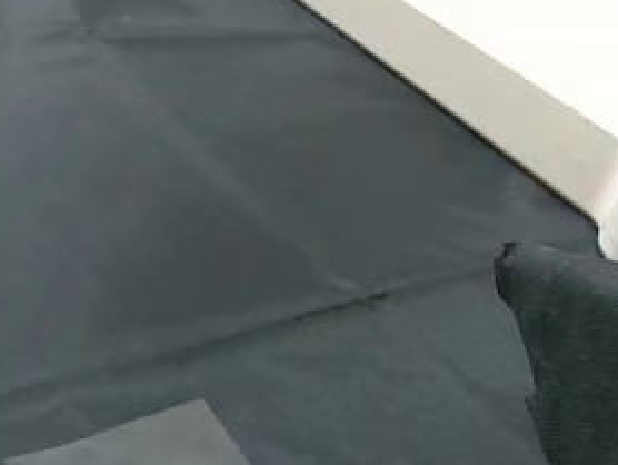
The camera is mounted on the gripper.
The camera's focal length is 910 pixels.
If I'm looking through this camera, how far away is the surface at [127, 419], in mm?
209 millimeters.
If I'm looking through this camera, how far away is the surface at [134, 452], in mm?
202 millimeters.
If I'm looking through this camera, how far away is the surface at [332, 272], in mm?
283 millimeters.
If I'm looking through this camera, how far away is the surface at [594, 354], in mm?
90 millimeters.
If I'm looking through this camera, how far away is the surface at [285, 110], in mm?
377 millimeters.
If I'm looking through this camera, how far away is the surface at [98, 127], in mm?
321 millimeters.
